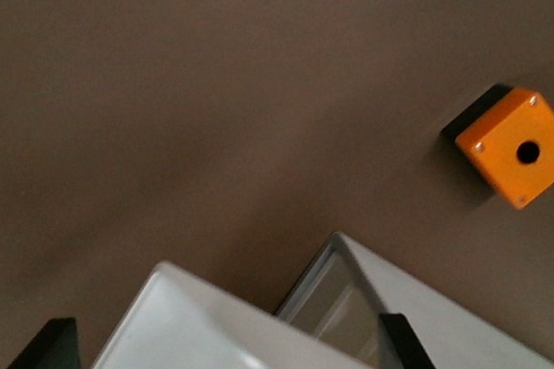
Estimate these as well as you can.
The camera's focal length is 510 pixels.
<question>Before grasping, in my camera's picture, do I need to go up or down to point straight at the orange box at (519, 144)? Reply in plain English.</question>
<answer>It's up.</answer>
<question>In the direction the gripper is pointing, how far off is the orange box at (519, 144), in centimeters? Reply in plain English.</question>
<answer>27.1 centimeters along the approach axis.</answer>
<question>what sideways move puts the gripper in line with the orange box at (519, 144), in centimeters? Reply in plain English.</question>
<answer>23.1 centimeters to the right, roughly.</answer>
